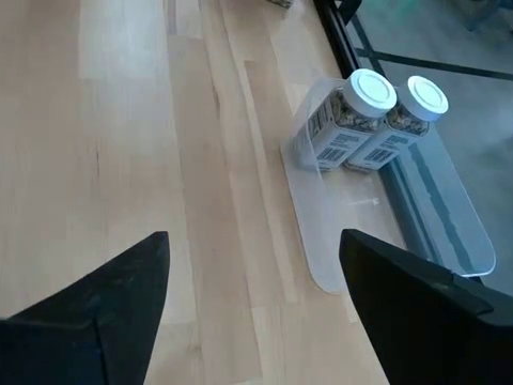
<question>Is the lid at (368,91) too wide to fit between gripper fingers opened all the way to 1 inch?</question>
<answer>yes</answer>
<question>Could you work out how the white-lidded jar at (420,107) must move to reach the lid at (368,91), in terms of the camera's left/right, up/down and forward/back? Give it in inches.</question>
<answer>left: 2.2 inches, up: 0.3 inches, back: 0.8 inches</answer>
